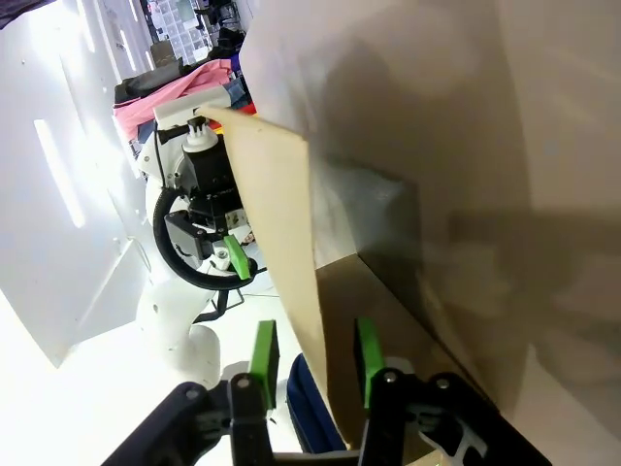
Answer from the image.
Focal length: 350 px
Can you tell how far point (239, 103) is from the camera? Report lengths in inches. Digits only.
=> 63
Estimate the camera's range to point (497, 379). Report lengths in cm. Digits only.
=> 16
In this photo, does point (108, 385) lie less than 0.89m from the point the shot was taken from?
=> No.
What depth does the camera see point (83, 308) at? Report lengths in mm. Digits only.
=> 2425
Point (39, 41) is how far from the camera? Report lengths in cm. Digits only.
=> 249
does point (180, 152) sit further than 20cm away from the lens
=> Yes.
